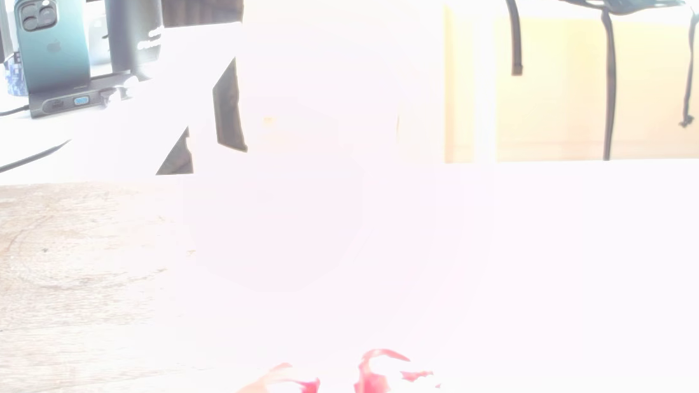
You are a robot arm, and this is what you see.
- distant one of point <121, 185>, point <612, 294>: point <121, 185>
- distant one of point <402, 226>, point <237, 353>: point <402, 226>
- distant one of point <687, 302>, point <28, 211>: point <28, 211>
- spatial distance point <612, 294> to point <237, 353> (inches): 8
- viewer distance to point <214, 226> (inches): 19
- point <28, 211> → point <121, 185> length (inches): 3
